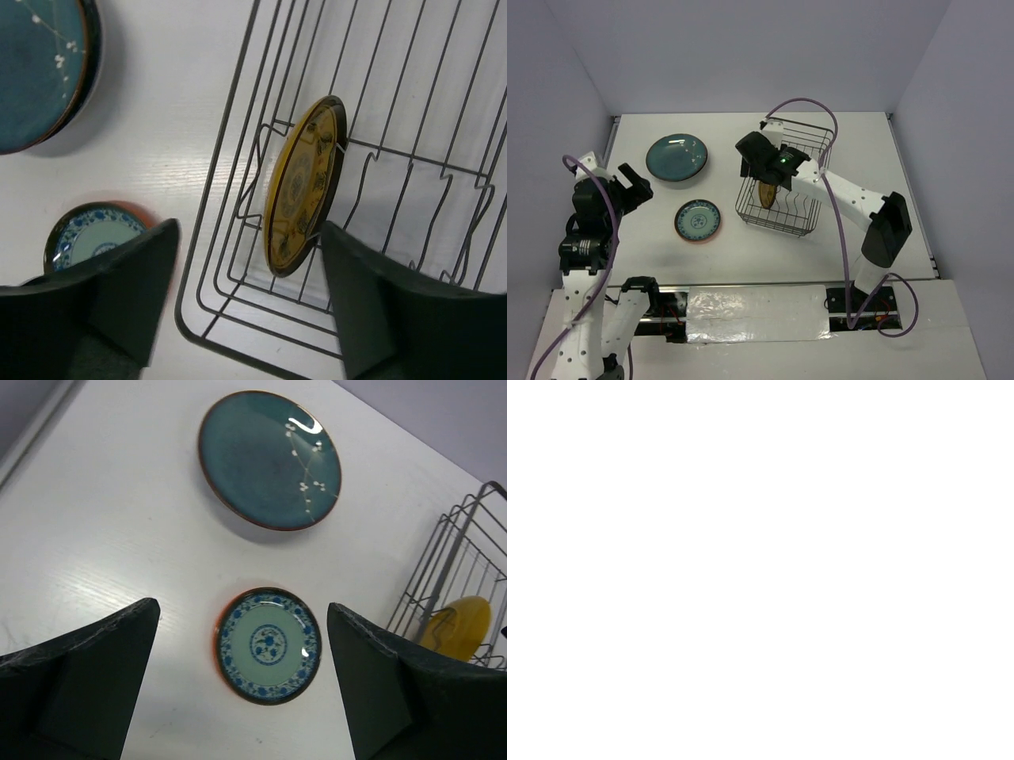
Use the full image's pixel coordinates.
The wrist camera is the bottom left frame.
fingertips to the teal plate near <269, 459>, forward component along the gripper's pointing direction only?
32.7 cm
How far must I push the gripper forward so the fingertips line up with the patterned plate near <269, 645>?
10.8 cm
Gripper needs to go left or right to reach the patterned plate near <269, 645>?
right
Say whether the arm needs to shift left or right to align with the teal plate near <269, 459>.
right
